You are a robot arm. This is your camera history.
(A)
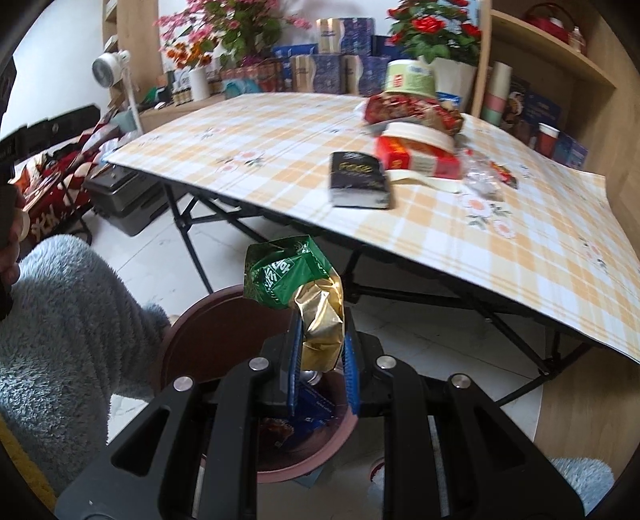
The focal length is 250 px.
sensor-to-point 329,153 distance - 0.277 metres.
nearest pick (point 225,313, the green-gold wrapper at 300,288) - The green-gold wrapper at 300,288.
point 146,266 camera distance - 0.812 metres.
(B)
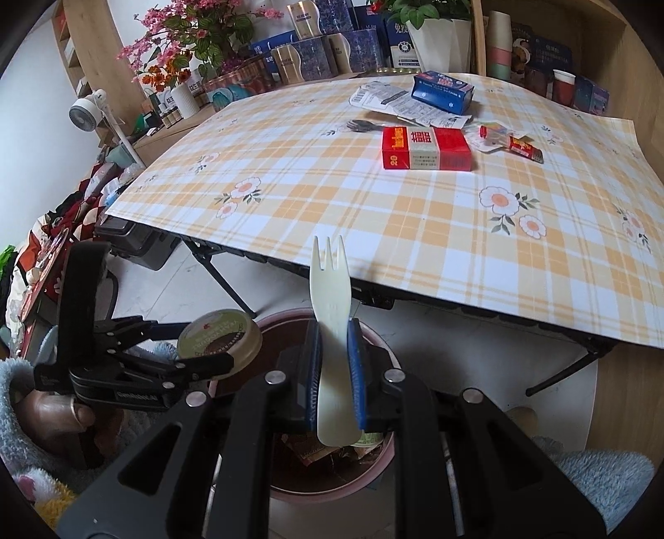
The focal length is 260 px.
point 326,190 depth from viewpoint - 0.236 metres.
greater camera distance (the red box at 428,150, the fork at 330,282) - The red box.
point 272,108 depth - 0.483 metres.
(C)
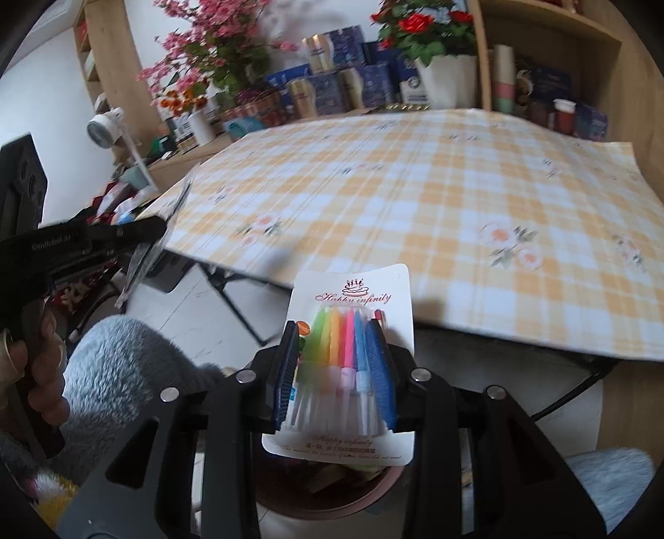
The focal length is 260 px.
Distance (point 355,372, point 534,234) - 0.225 metres.
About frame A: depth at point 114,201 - 0.800 metres.
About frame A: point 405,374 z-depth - 0.069 metres.
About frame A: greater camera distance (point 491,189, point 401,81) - Point 401,81.
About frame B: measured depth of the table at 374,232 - 0.192 metres.
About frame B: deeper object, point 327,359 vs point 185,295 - Point 185,295.
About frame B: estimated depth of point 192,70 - 0.868 metres.
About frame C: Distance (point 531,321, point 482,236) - 0.097 metres.
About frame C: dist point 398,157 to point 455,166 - 0.092 metres.
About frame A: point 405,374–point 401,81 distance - 0.347 metres.
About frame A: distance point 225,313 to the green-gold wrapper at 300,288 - 0.254 metres.
